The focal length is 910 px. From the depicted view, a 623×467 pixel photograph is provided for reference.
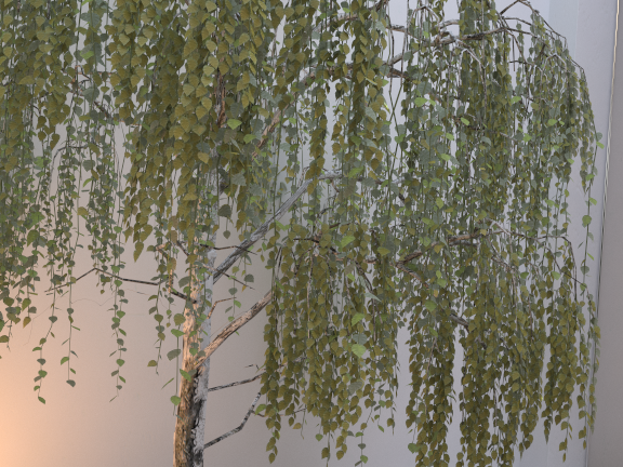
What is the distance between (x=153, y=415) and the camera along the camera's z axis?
3307mm

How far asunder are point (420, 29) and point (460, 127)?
0.24 m

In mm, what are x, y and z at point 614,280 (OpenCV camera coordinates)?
(1473, 219, 4300)

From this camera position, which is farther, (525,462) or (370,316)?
(525,462)

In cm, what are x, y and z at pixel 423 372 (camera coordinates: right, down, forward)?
(49, 61, 399)

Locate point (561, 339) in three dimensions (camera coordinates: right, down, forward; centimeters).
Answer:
(60, 25, 212)

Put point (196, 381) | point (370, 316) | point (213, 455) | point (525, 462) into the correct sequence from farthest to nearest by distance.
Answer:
1. point (525, 462)
2. point (213, 455)
3. point (196, 381)
4. point (370, 316)

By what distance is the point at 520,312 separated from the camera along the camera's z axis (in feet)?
6.80

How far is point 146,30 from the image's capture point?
1.75 meters

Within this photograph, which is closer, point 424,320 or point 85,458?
point 424,320

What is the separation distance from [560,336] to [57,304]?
1.73 meters

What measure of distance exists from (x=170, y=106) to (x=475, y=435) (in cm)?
102

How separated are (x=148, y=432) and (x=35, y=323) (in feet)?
1.76

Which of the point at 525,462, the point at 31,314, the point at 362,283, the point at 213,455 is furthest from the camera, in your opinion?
the point at 525,462

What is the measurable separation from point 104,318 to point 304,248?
1278 mm

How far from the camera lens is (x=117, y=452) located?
3.23 meters

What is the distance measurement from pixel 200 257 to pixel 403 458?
1.61 meters

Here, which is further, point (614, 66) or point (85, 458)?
point (614, 66)

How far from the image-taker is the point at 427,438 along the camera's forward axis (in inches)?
86.6

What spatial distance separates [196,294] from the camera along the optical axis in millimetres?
2786

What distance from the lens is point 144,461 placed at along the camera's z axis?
328 cm

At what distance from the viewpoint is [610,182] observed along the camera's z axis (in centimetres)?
440

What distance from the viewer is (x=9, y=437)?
3.05m
